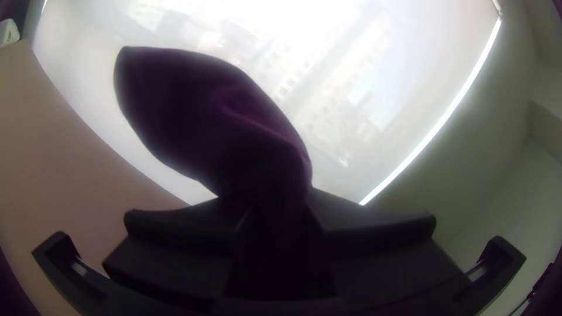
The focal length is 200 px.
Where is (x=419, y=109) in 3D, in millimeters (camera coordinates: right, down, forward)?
(434, -78, 523)

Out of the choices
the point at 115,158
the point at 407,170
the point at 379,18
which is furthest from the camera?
the point at 407,170

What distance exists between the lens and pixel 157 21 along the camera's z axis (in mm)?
421

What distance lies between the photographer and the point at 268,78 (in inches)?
19.64

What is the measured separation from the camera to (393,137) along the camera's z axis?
56.4 cm

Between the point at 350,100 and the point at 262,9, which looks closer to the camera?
the point at 262,9

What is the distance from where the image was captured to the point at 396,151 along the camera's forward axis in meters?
0.583

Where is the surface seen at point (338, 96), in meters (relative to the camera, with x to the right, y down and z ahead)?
(0.151, -0.099, 0.517)

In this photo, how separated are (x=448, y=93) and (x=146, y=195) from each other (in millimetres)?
913

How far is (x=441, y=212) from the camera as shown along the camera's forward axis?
0.435 metres

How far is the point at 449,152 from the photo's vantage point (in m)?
0.482

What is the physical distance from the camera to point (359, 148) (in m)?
0.579

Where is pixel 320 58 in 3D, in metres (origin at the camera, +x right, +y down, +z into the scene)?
(0.098, -0.191, 0.477)

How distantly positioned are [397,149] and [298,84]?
0.388 m

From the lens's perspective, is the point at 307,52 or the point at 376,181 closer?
the point at 307,52

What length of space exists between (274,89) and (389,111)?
34.0 centimetres

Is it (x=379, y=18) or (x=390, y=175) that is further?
(x=390, y=175)

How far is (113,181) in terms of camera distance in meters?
0.306

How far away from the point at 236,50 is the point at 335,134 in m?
0.355

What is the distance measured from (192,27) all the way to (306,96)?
359mm

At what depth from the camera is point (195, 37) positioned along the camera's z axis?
44.8 centimetres

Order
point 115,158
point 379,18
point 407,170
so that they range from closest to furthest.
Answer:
point 115,158, point 379,18, point 407,170

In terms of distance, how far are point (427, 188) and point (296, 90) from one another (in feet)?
1.723
